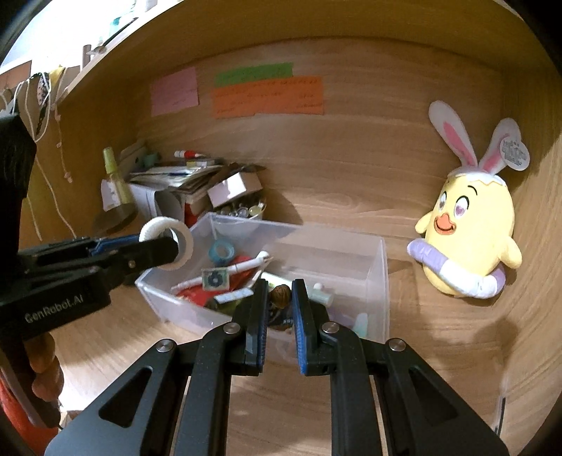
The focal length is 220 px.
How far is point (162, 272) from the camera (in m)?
0.237
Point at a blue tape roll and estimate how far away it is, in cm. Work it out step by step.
Position in the image: (221, 252)
Opposite edges: (213, 264), (229, 242)
Size in pixels = √((229 − 213)² + (264 − 242)²) = 27 px
True size ≈ 4.3 cm
Distance from the camera = focal length × true size / size in pixels = 220 × 4.3 / 27 = 35.0 cm
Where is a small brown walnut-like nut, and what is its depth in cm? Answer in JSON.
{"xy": [280, 296], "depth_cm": 11.9}
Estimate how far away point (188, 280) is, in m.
0.262
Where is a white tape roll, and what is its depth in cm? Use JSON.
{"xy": [153, 228], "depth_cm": 13.6}
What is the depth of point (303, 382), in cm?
18.1
